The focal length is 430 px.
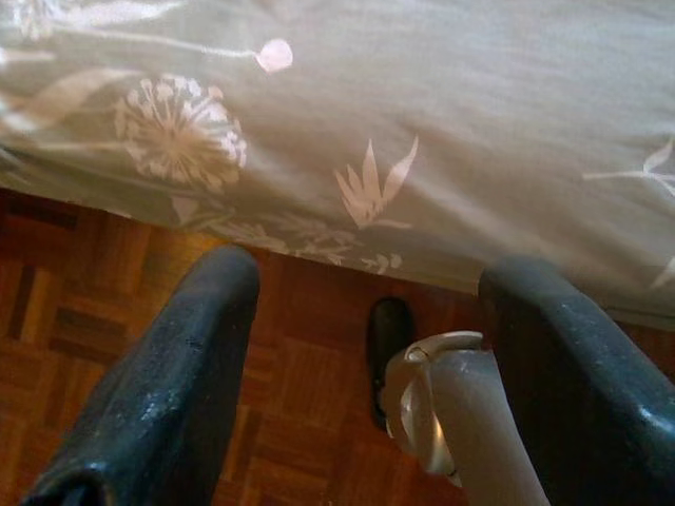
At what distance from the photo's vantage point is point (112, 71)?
0.241m

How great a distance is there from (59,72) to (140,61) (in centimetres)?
5.1

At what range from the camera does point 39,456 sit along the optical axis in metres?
0.717

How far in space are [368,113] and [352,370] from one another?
521mm

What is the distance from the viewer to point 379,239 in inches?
10.48

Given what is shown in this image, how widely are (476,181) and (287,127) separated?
10.8cm

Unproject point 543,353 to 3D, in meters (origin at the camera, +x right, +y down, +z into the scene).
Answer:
(0.036, 0.017, 0.073)

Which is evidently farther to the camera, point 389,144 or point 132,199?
point 132,199

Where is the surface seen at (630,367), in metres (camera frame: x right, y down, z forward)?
(0.042, 0.016, 0.061)

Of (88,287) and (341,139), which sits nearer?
(341,139)

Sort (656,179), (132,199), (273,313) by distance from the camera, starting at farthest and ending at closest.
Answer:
(273,313), (132,199), (656,179)

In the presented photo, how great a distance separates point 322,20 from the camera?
22.6 centimetres

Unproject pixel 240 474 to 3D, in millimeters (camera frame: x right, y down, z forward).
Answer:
(-162, 361, 696)

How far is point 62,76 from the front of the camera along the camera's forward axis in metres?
0.245

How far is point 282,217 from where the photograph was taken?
0.910 ft

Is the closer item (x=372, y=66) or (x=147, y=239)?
(x=372, y=66)

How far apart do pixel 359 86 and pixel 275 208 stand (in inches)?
3.45

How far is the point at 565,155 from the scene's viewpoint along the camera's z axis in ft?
0.709

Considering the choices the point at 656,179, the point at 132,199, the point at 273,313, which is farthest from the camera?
the point at 273,313

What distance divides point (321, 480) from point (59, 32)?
677 millimetres

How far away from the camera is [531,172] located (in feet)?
0.723

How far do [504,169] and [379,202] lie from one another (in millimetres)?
70

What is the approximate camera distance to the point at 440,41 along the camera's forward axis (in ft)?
0.717
